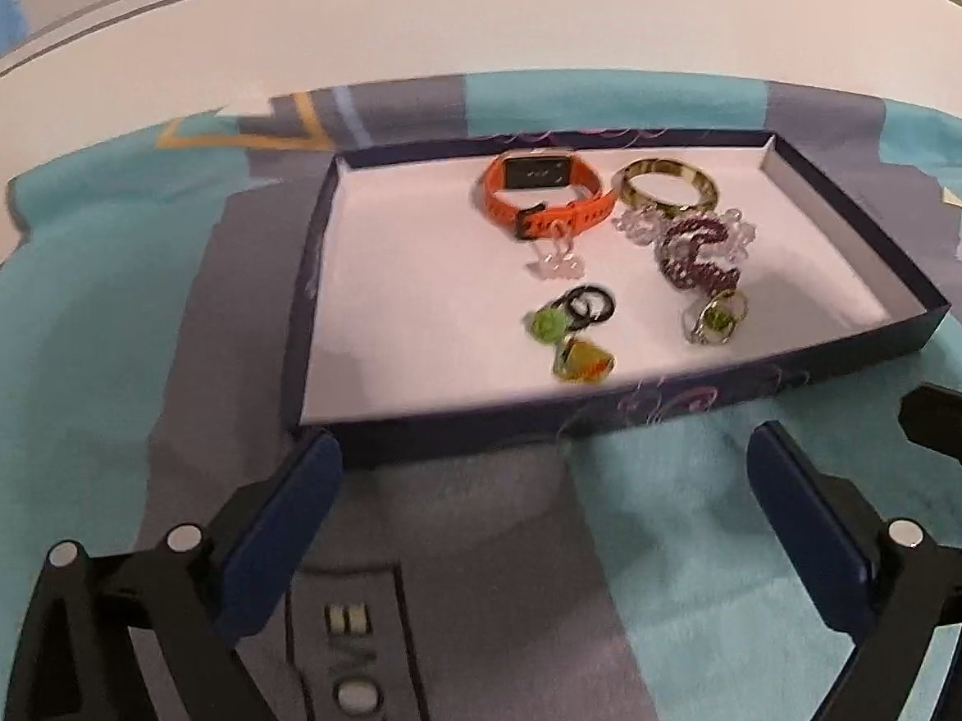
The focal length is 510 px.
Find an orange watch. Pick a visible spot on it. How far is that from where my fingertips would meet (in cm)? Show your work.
Where the fingertips would meet: at (541, 418), depth ≈ 13.1 cm
Orange watch: at (545, 169), depth ≈ 29.2 cm
Ahead = object depth - fingertip depth = 29.2 - 13.1 = 16.1 cm
Right of the fingertips ≈ 0.2 cm
Down from the fingertips ≈ -10.4 cm
Distance = √(ahead² + right² + down²) = √(16.1² + 0.2² + (-10.4)²) = 19.2 cm
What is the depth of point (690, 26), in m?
0.353
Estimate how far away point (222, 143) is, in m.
0.306
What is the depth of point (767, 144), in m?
0.331
